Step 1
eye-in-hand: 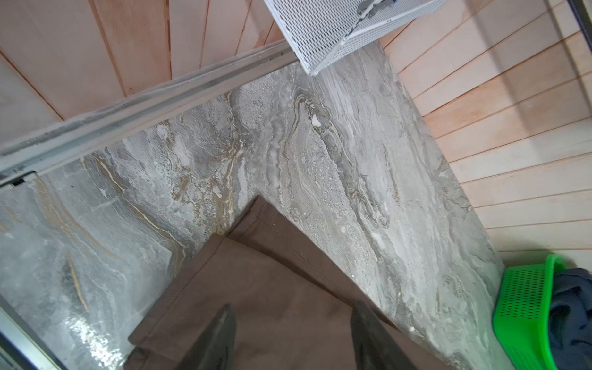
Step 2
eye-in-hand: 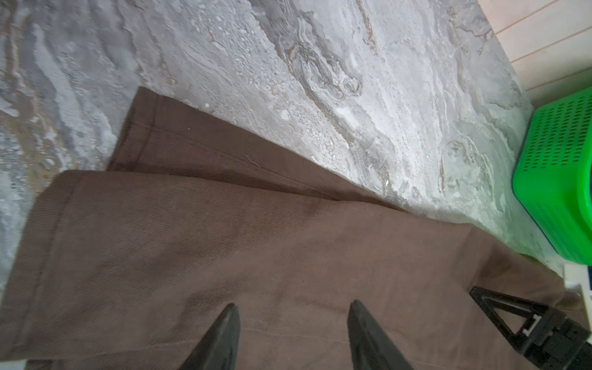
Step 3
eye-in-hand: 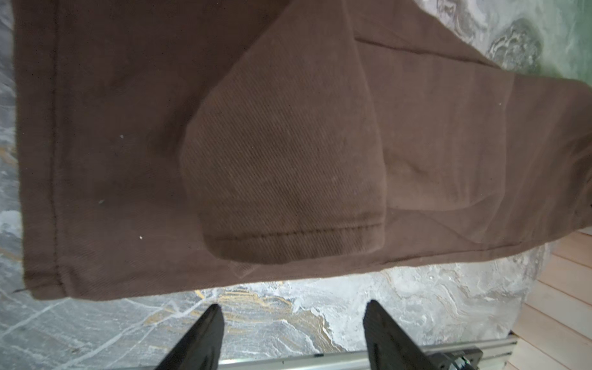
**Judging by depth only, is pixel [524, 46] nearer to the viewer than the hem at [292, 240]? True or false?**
false

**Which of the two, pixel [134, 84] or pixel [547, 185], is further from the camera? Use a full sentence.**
Comparing pixel [134, 84] with pixel [547, 185], the object at greater depth is pixel [547, 185].

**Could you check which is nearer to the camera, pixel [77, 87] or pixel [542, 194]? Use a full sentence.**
Between pixel [77, 87] and pixel [542, 194], the lens is nearest to pixel [77, 87].

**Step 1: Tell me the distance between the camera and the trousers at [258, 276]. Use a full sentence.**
The camera sees the trousers at [258, 276] at a depth of 0.277 m.

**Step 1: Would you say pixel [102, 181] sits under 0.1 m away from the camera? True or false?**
false

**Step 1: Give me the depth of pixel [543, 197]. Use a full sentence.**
The distance between the camera and pixel [543, 197] comes out to 0.491 m.

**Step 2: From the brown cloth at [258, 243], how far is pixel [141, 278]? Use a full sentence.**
The vector from the brown cloth at [258, 243] to pixel [141, 278] has a length of 0.089 m.

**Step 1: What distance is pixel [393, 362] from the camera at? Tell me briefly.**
The range from the camera to pixel [393, 362] is 0.061 m.

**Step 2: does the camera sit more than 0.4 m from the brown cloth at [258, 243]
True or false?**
false

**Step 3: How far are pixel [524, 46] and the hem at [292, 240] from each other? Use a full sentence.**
The actual distance between pixel [524, 46] and the hem at [292, 240] is close to 0.345 m.

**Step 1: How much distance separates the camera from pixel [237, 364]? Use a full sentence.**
Relative to the camera, pixel [237, 364] sits at a depth of 0.244 m.

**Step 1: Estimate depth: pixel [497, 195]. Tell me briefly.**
Pixel [497, 195] has a depth from the camera of 0.547 m.

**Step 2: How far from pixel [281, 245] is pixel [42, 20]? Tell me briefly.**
The distance of pixel [42, 20] from pixel [281, 245] is about 0.240 m.

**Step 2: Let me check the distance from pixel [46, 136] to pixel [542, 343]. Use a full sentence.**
The segment joining pixel [46, 136] and pixel [542, 343] has a length of 0.522 m.

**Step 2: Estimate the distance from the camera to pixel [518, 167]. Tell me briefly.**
The depth of pixel [518, 167] is 0.413 m.

